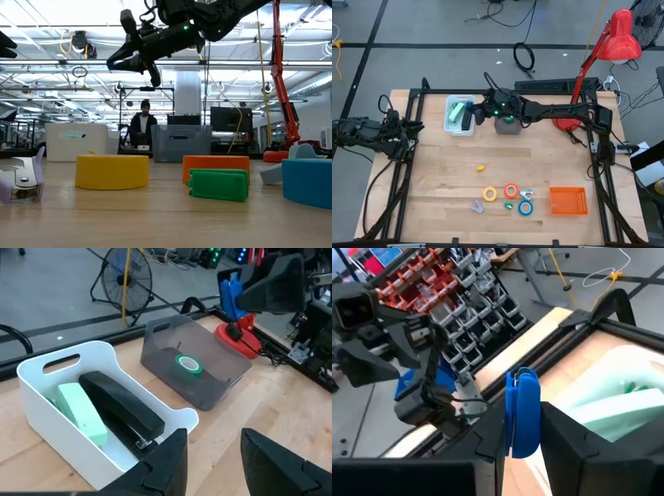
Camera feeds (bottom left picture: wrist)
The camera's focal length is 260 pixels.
The distance from the fingertips to the green stapler at (83, 411) is 0.239 meters.
In the photo, the black stapler at (123, 410) is found to the left of the gripper.
The forward offset of the grey bin at (208, 386) from the gripper's fingertips along the gripper's pointing direction is 0.325 meters.
Ignoring sideways offset, the black stapler at (123, 410) is ahead of the fingertips along the approach axis by 0.210 meters.
